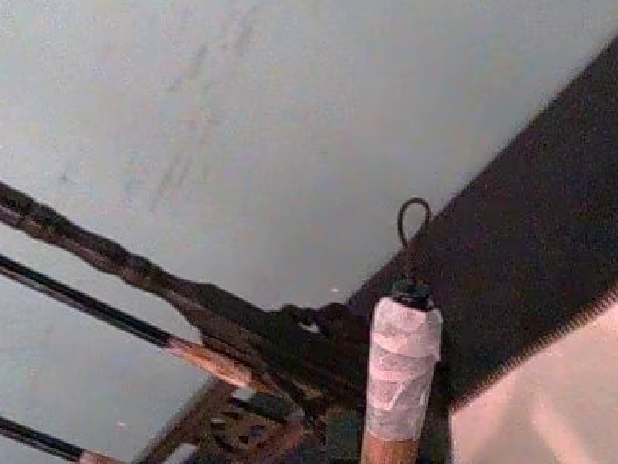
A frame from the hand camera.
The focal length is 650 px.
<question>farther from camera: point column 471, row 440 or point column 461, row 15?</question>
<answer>point column 461, row 15</answer>
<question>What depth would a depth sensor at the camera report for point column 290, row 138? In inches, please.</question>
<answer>16.1</answer>
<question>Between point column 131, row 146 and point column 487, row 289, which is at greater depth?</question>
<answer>point column 131, row 146</answer>
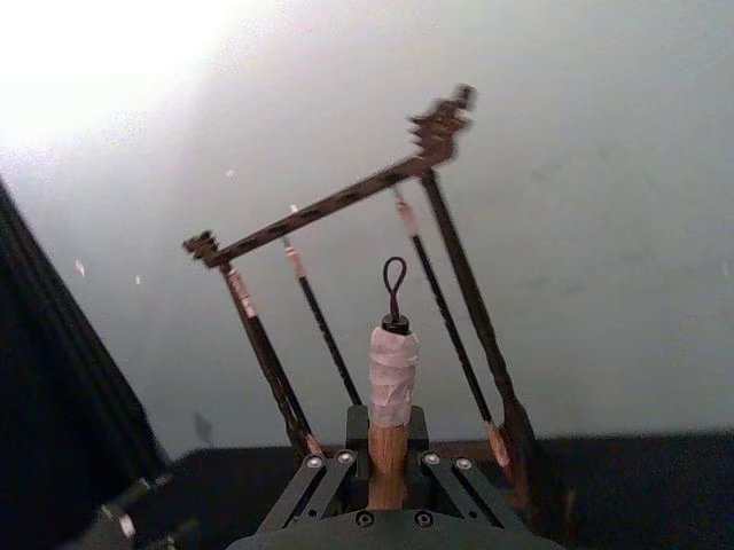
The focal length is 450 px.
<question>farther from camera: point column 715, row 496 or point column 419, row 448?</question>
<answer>point column 715, row 496</answer>
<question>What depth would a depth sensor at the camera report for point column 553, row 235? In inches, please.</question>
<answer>17.4</answer>
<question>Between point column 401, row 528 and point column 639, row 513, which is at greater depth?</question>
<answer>point column 639, row 513</answer>
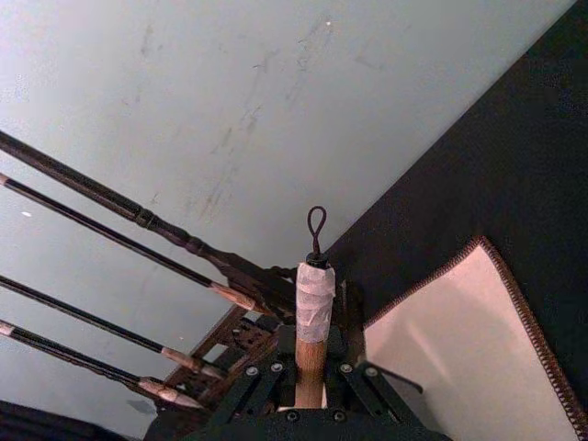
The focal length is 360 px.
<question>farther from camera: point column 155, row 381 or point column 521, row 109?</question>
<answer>point column 155, row 381</answer>
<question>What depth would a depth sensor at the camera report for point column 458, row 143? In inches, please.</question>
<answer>12.9</answer>
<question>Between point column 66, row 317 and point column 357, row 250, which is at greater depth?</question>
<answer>point column 66, row 317</answer>
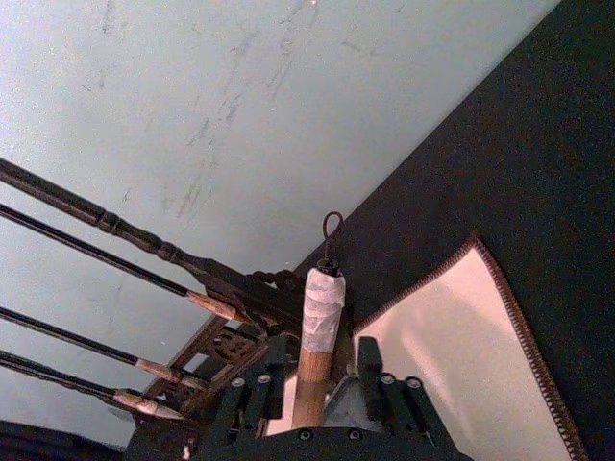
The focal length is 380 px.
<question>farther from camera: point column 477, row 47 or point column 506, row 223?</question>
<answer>point column 477, row 47</answer>
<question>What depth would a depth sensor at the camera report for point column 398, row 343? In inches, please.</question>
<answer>10.3</answer>
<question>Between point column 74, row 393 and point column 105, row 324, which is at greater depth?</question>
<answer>point column 74, row 393</answer>
